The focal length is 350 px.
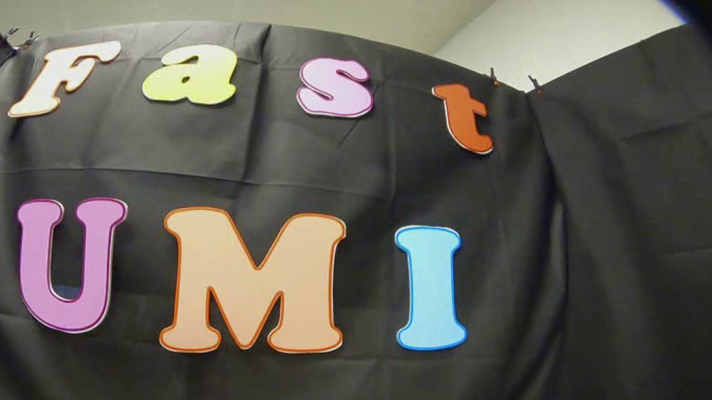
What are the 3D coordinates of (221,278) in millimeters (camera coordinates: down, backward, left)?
(165, -592, 255)

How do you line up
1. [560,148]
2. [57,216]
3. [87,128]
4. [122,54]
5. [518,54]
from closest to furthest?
[57,216], [87,128], [122,54], [560,148], [518,54]

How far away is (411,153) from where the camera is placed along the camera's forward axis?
86.8 centimetres

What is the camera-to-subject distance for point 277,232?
67.1 centimetres

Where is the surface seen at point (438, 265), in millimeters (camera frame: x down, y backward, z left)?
(160, -746, -193)

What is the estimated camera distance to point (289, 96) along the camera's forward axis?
0.847m

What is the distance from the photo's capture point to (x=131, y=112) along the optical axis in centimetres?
65.9

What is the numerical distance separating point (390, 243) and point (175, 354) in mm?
524

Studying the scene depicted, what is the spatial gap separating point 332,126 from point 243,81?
0.864ft

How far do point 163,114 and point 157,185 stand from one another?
0.212 metres

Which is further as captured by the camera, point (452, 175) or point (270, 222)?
point (452, 175)

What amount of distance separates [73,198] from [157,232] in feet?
0.733

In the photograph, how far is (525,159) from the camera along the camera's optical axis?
1.001 metres

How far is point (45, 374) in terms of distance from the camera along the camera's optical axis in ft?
1.279

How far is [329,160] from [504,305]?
57.6 centimetres

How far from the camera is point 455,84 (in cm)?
107.6

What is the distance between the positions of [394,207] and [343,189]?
12.6 centimetres

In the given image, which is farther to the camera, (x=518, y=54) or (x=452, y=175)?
(x=518, y=54)

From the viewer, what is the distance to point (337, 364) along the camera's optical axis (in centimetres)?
59.7

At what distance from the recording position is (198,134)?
2.294 ft

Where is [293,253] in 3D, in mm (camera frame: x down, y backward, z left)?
(121, -658, 124)

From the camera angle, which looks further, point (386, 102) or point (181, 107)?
point (386, 102)

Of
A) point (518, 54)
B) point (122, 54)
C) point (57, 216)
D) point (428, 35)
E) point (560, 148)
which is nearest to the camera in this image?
point (57, 216)
